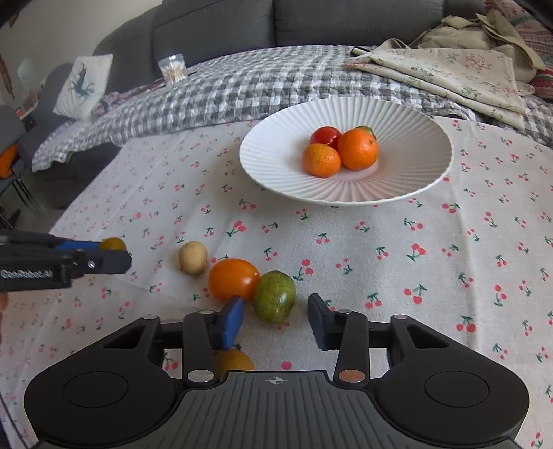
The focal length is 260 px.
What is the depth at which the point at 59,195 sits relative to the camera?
0.917 metres

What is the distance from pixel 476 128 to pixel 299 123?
0.242 m

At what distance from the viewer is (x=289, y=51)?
1.966 ft

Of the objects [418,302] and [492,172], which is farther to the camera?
[492,172]

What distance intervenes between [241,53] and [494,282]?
900 mm

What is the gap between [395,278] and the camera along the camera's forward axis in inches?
6.63

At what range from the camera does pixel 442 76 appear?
29.4 cm

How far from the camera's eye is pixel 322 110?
0.990 ft

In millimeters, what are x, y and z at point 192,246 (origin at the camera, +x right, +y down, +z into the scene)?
(-70, 6, 203)

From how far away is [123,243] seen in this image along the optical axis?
0.190 m

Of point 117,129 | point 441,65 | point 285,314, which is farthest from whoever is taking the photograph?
point 117,129

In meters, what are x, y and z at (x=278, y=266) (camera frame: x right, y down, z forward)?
(0.000, 0.021, 0.200)

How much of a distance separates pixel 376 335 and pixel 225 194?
0.720ft

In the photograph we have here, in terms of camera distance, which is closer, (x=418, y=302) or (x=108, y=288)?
(x=418, y=302)

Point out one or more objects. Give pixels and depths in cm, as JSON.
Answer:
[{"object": "red tomato", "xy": [325, 135], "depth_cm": 25.2}, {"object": "pale tan fruit", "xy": [193, 257], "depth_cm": 19.8}, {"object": "grey checked quilt", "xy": [241, 86], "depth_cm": 39.2}, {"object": "green fruit", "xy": [274, 301], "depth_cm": 14.1}, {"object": "white ribbed plate", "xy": [408, 145], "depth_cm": 23.6}, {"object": "orange tomato", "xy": [233, 279], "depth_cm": 16.8}]

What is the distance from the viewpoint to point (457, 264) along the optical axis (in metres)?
0.162

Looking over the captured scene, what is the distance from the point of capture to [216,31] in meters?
0.723

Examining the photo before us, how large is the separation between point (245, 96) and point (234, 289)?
34.9 cm
